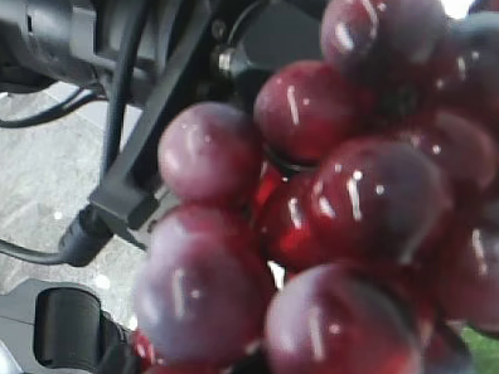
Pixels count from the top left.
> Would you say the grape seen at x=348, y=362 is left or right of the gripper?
right
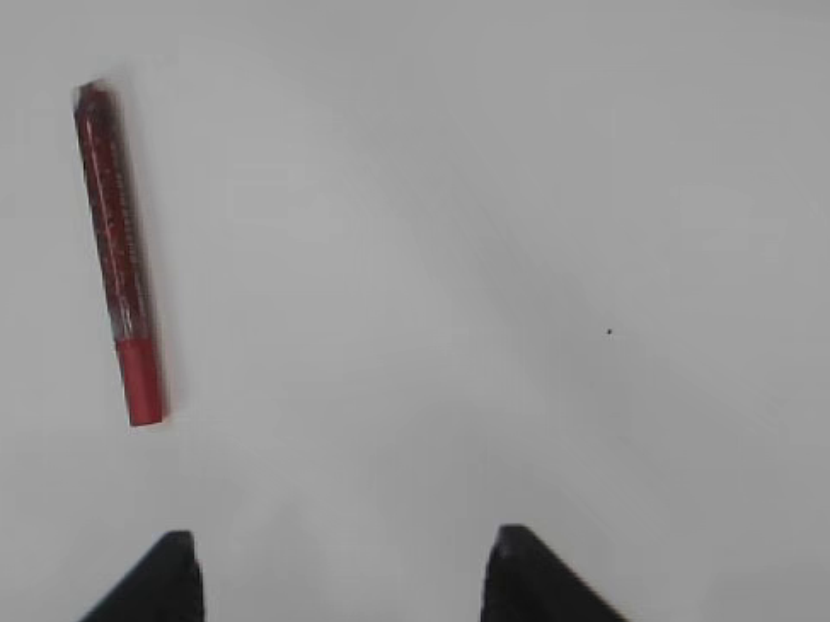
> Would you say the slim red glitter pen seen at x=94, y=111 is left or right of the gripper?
left
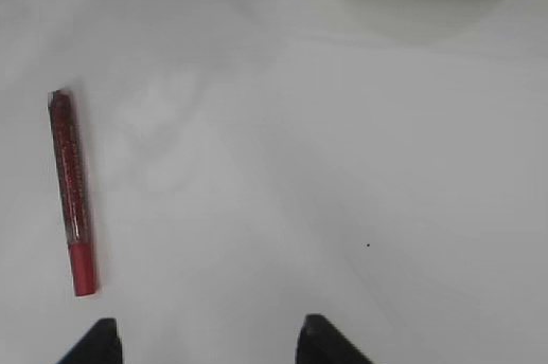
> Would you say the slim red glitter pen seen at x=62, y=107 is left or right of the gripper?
left
